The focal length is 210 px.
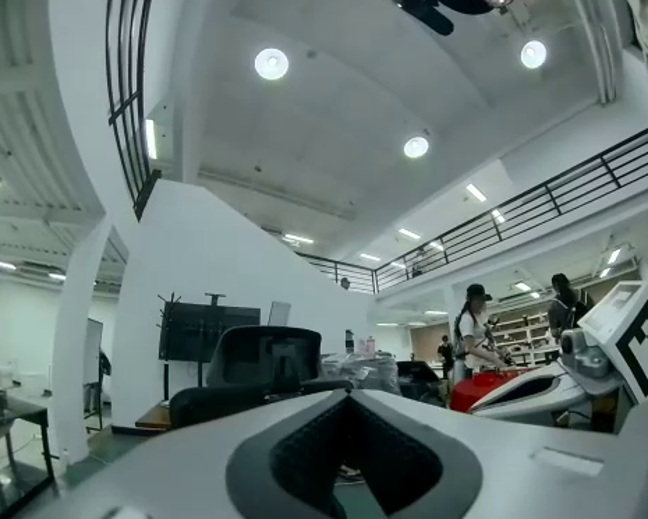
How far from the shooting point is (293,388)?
452 mm

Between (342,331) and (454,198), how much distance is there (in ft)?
19.154

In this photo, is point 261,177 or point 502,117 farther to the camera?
point 261,177

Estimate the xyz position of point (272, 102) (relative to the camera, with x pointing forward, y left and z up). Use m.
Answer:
(4.353, 1.243, 3.635)

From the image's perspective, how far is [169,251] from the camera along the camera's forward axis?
2620 millimetres

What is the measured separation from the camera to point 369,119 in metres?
4.642

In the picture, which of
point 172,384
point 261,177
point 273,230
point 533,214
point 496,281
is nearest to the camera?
point 172,384

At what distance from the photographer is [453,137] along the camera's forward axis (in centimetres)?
436.1

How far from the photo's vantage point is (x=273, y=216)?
786.7cm

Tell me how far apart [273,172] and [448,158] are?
486.3cm

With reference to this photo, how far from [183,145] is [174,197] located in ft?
5.721

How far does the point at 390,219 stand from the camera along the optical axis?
21.507 feet

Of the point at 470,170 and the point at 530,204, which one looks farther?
the point at 470,170

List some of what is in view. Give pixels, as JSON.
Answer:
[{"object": "chair", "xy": [259, 359]}]

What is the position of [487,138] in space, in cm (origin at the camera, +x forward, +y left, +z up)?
(370.8, -359.5, 290.5)

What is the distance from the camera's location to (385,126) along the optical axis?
474.7 centimetres

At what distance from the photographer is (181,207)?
2.935m

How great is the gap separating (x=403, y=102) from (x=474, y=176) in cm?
312.0
